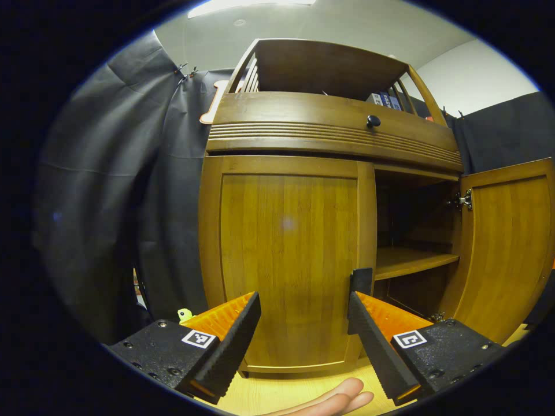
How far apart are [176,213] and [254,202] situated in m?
0.528

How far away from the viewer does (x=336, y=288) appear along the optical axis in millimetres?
225

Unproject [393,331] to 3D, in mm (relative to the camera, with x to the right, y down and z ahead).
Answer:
(60, 79, 64)

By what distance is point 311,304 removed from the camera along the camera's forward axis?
0.222m

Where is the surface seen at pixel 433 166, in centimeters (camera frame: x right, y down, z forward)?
(28.9, -9.4, 24.7)

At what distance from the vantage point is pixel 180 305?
1.876 ft

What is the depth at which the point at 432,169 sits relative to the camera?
258 millimetres

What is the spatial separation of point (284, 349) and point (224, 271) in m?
0.176

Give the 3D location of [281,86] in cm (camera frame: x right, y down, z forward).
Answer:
(-0.7, -59.7, 64.5)

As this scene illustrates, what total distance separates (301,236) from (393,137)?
24.7 centimetres

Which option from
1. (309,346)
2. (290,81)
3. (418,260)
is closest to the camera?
(309,346)

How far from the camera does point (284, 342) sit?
0.215 meters

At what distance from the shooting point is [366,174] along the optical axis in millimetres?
241

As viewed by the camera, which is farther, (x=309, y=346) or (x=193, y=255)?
(x=193, y=255)

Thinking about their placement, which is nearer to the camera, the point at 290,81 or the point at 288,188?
the point at 288,188

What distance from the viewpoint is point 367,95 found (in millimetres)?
610

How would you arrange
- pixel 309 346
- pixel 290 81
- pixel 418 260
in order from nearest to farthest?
1. pixel 309 346
2. pixel 418 260
3. pixel 290 81

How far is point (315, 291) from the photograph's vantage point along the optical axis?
22.5 cm

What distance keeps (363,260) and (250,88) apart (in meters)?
0.638

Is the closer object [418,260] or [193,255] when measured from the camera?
[418,260]

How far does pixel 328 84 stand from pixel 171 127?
706 mm

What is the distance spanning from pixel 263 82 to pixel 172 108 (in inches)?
17.88

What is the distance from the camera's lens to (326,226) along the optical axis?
0.235 m
